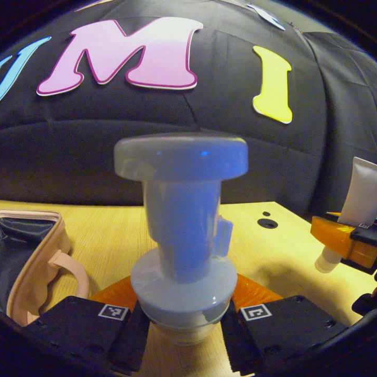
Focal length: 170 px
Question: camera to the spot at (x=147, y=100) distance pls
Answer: 11.8 inches, roughly.

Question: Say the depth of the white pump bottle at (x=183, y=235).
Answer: It's about 2.3 inches away.

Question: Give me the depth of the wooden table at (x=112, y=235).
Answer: It's about 12.1 inches away.

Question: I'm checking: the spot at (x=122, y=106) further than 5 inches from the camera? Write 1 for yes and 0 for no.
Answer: 1

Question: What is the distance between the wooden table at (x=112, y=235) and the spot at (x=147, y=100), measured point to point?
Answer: They're about 12.6 inches apart.

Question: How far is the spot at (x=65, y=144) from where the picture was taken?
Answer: It's roughly 11.7 inches from the lens.

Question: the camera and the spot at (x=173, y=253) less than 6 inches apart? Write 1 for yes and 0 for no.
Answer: 1

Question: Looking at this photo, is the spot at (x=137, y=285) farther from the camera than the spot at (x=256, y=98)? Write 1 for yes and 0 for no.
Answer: 0

